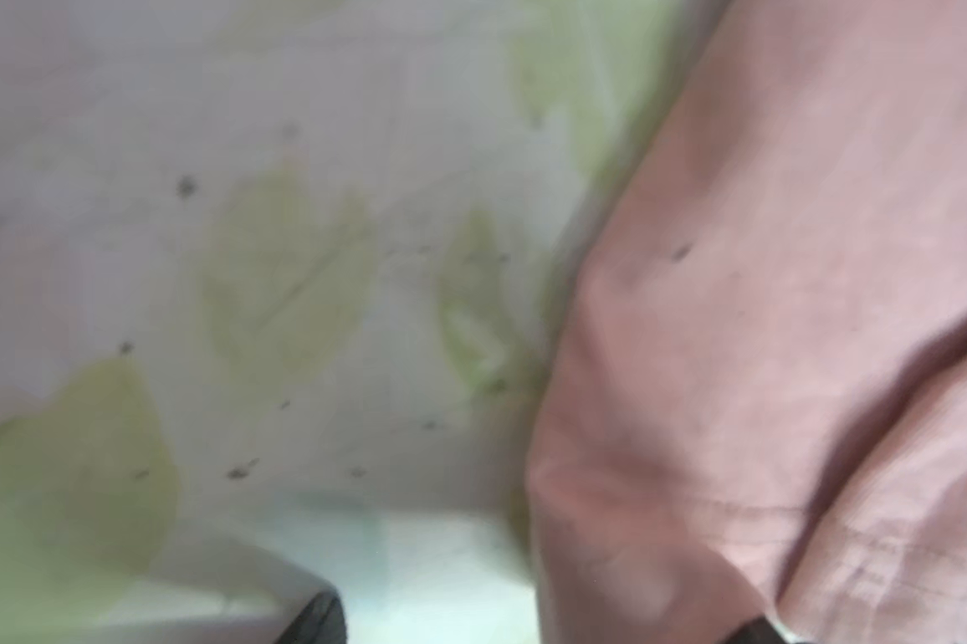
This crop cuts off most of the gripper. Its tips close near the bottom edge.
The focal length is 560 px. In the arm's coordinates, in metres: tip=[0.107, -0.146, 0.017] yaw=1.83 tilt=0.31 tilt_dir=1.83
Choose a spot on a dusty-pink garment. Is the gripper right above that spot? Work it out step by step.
Dusty-pink garment: at (949, 396)
Where the gripper would land: (523, 624)
Gap right in the picture ~ 0.078 m
Gap up in the picture ~ 0.030 m
Picture right, in the arm's axes = (cos(yaw), sin(yaw)) = (cos(1.83), sin(1.83)) = (-0.256, 0.967)
Picture up, in the arm's axes = (-sin(yaw), cos(yaw)) = (-0.967, -0.256)
Move = gap right * picture right + gap up * picture up = 0.078 * (-0.256, 0.967) + 0.030 * (-0.967, -0.256) = (-0.049, 0.068) m
Goal = tip + move = (0.107, -0.146) + (-0.049, 0.068) = (0.058, -0.078) m
Length of the move = sqrt((-0.049)**2 + 0.068**2) = 0.084 m
Lined up (within 0.02 m)? 0.084 >= 0.02, so no
